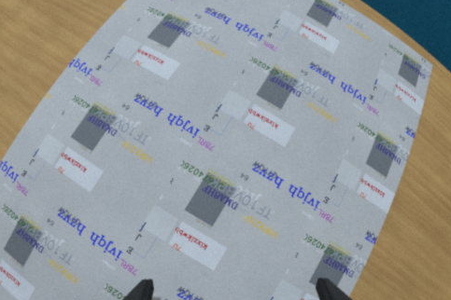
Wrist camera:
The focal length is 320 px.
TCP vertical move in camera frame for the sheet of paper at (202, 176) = up
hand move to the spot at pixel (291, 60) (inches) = right by 1 / up by 4 / forward by 4
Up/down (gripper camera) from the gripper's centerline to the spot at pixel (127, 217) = up
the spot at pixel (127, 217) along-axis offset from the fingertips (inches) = 1
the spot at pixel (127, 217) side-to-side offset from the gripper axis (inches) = left by 2
